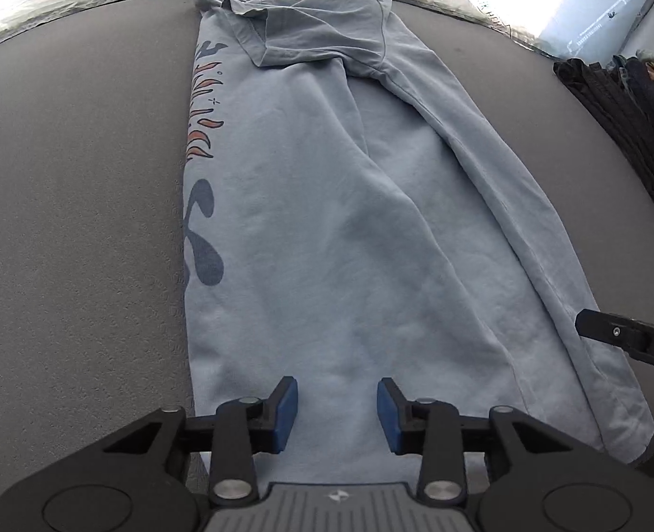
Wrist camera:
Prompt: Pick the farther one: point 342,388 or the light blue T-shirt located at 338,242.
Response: light blue T-shirt located at 338,242

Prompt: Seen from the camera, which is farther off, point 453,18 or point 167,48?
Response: point 453,18

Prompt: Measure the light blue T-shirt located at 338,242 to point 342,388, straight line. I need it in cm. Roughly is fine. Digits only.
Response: 8

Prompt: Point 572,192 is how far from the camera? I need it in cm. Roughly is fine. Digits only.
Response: 31

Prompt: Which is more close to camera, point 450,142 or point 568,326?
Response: point 568,326

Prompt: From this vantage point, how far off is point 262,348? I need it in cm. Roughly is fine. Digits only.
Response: 16

